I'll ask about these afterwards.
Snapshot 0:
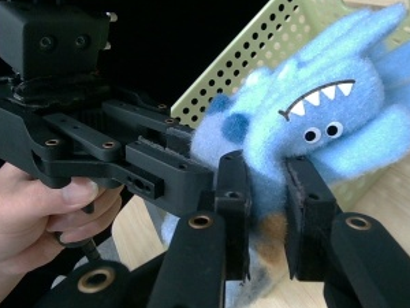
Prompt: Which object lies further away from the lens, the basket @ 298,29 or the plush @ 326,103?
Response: the basket

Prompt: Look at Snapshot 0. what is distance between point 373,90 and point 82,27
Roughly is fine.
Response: about 16 centimeters

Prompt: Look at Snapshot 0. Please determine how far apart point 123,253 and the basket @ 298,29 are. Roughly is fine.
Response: about 37 centimeters

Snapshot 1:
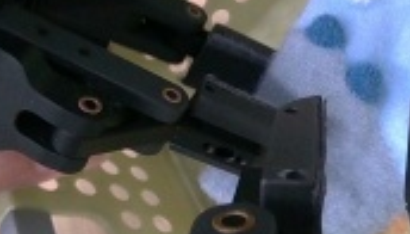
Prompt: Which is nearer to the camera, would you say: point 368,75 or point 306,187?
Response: point 306,187

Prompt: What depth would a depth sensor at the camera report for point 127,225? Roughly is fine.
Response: about 21 centimeters

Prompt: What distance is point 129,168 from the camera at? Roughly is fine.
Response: about 23 centimeters

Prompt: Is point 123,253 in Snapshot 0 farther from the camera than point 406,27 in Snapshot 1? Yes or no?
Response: yes

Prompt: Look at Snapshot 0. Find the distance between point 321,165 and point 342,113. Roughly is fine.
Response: about 2 centimeters

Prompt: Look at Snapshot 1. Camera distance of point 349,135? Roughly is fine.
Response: about 16 centimeters

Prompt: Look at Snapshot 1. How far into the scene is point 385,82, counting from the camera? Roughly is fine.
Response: about 16 centimeters

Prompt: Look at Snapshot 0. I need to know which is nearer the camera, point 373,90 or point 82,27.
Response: point 373,90

